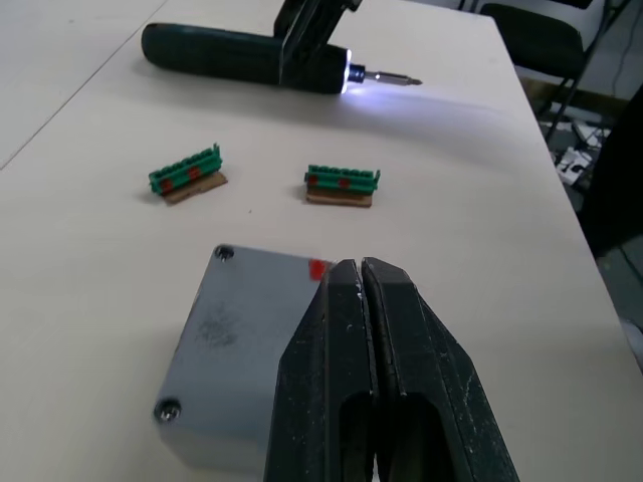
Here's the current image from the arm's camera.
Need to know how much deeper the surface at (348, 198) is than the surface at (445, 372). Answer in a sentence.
The range offset of the surface at (348, 198) beyond the surface at (445, 372) is 18.8 cm.
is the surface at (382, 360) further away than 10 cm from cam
no
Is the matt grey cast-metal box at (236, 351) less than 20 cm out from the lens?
yes
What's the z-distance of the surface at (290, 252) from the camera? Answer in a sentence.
The camera sees the surface at (290, 252) at a depth of 22.1 cm.
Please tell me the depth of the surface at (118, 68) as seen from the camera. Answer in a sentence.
As far as I can tell, the surface at (118, 68) is 32.3 cm from the camera.
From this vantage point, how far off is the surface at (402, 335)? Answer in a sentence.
As far as I can tell, the surface at (402, 335) is 6.5 cm from the camera.
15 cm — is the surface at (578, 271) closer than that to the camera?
no
